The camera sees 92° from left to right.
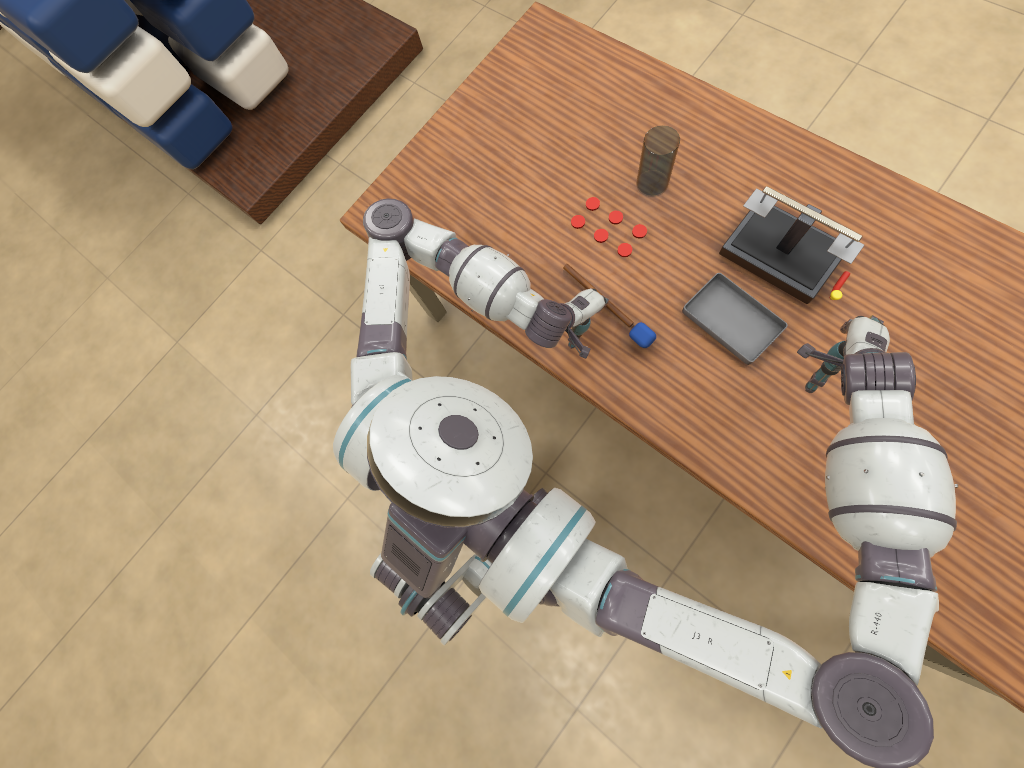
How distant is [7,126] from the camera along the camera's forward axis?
295.4cm

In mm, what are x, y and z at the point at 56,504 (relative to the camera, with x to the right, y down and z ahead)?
(-2085, 552, 2271)

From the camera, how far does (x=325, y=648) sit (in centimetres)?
195.7

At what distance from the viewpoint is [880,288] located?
1.26 m

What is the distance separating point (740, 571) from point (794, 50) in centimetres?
241.8

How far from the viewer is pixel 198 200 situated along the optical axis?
8.600 feet

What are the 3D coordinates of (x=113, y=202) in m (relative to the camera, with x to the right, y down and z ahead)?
(-2.164, -0.986, 2.694)

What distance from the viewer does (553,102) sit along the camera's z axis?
154.1cm

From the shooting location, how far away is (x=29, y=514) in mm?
2275

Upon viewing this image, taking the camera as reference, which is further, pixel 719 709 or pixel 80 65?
pixel 80 65

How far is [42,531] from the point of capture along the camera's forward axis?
2245 mm

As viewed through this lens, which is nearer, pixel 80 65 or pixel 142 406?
pixel 80 65

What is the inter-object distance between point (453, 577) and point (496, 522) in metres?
0.50

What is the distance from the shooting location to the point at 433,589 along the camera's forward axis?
96.6 centimetres

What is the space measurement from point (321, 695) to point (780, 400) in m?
1.94

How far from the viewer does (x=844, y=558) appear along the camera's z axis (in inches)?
43.99

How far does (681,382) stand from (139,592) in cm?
236.5

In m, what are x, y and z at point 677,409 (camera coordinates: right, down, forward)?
(0.417, 0.064, 1.250)

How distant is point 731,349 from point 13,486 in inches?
123.36

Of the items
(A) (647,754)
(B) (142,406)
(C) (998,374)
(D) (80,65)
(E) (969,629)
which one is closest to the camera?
(E) (969,629)

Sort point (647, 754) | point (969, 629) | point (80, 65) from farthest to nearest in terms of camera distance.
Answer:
point (80, 65), point (647, 754), point (969, 629)

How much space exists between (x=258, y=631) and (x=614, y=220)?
6.756 ft

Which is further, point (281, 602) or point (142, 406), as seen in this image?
point (142, 406)
